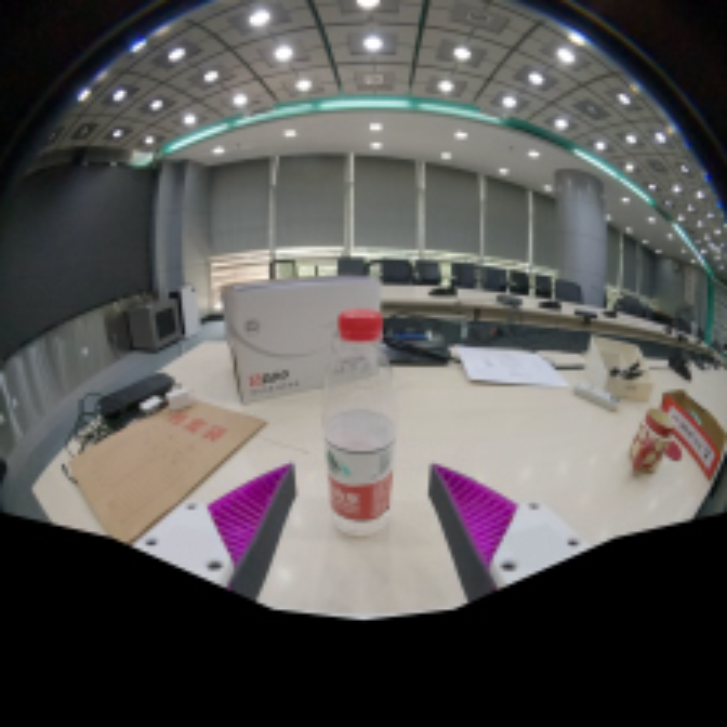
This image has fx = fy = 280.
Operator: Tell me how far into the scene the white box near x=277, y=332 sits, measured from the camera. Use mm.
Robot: Close to 505 millimetres.
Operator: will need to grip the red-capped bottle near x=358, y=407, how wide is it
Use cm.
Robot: 5.7 centimetres or so.
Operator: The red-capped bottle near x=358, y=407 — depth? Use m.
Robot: Somewhere near 0.207 metres.
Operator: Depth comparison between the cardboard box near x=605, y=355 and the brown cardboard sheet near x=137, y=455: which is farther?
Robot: It's the cardboard box.
